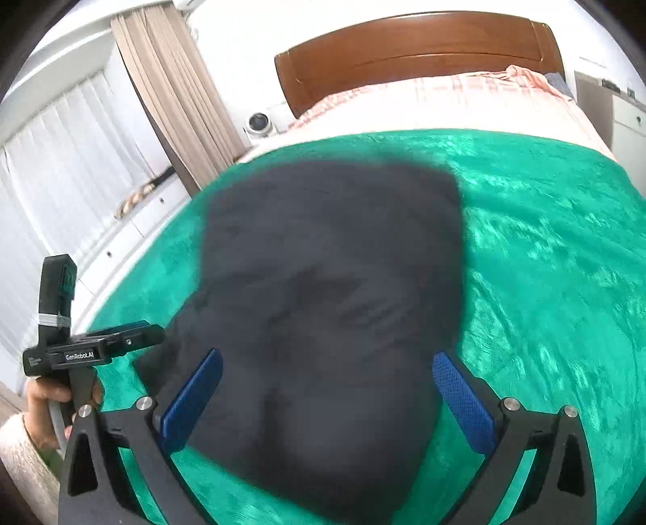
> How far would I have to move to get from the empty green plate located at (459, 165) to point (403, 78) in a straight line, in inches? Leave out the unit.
No empty green plate in view
